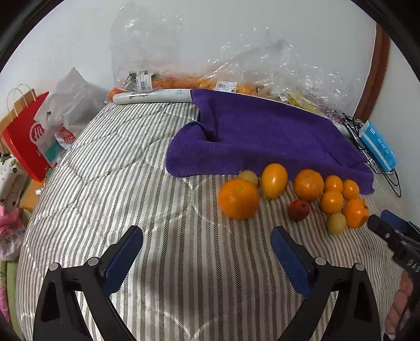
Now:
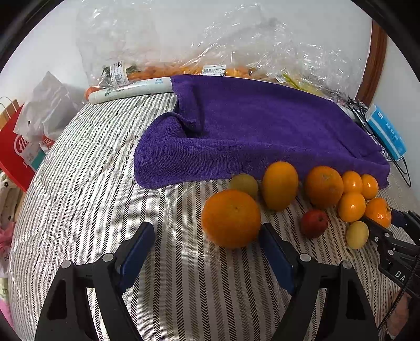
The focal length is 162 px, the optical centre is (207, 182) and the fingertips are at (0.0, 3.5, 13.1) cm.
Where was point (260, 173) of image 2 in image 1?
[260, 171]
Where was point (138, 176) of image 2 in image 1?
[169, 166]
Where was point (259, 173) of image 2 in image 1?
[259, 171]
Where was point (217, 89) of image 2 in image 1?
[230, 105]
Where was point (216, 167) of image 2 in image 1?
[228, 165]
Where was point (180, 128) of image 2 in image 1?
[202, 133]
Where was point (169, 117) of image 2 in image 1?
[195, 125]
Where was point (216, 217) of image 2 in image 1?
[227, 197]
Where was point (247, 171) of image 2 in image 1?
[250, 168]
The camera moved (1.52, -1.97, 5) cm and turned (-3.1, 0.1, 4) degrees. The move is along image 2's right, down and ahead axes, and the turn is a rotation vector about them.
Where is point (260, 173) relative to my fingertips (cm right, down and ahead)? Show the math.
Same point in image 1: (260, 171)
Lens distortion: small
Corrected for the turn = (260, 171) rotated by (3.1, -0.1, -4) degrees = (259, 158)
Disparity in y = 158 - 173 = -15 px
Pixels from centre = 158 - 182 = -24 px
Depth = (focal length × move down - pixels from centre × move ahead) / disparity = (162 × (-1.97) - (-24) × 5) / (-15) = (-319.14 - (-120)) / (-15) = -199.14 / (-15) = 13.3 cm
Right of the camera ≈ 4.5 cm
Down from the camera ≈ -0.7 cm
From the fingertips = (right, down, depth) - fingertips = (4.5, -0.7, 13.3) - (0.0, 3.5, 13.1) = (4.5, -4.2, 0.2) cm
Would closing now pinch that exact spot? no
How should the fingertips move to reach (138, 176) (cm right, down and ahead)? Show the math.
Same point in image 1: (169, 166)
Lens distortion: too large to triangulate
Estimated depth ≈ 13.6 cm
Right of the camera ≈ -6.2 cm
Down from the camera ≈ -0.5 cm
From the fingertips = (right, down, depth) - fingertips = (-6.2, -0.5, 13.6) - (0.0, 3.5, 13.1) = (-6.2, -4.0, 0.5) cm
Would closing now pinch that exact spot? no
